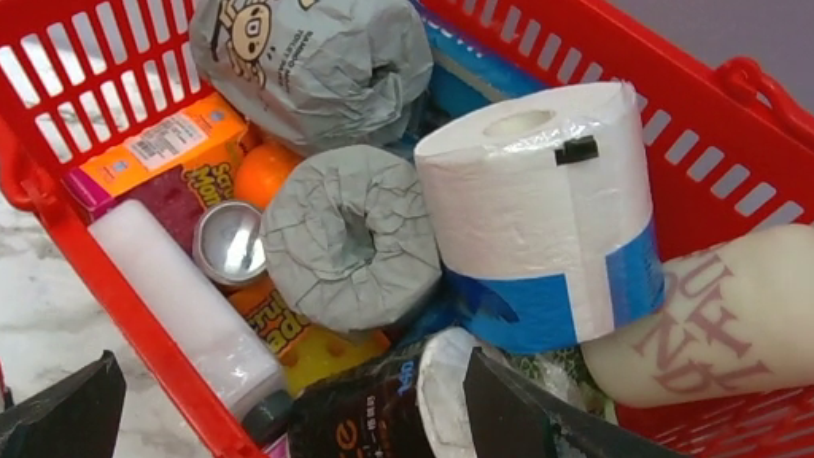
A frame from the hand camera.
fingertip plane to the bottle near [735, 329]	9.2 centimeters
